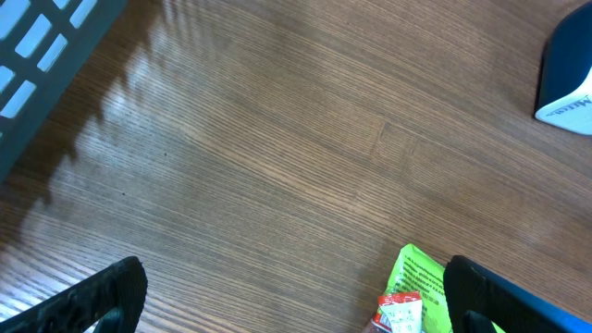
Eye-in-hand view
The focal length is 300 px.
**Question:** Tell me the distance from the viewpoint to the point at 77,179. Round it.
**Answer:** 24 cm

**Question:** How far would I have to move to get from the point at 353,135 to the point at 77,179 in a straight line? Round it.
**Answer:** 24 cm

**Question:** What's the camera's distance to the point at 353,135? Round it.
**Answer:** 28 cm

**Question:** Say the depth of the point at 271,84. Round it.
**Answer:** 27 cm

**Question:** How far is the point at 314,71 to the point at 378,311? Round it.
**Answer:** 22 cm

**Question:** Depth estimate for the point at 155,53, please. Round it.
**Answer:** 26 cm

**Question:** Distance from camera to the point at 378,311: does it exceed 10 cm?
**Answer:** yes

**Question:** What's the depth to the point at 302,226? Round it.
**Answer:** 26 cm

